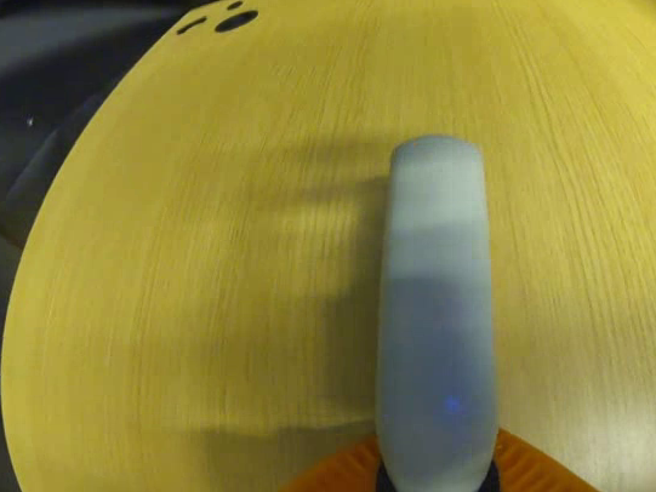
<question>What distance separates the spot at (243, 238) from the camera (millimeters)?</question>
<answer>227 mm</answer>
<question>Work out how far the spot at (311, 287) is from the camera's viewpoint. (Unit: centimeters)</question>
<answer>19.9 cm</answer>
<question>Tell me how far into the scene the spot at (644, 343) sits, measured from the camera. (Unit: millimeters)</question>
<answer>133 mm</answer>
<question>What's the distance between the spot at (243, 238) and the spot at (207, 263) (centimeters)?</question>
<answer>2.7 cm</answer>
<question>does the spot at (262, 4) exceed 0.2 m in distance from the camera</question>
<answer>yep</answer>
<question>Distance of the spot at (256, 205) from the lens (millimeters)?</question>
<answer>236 mm</answer>
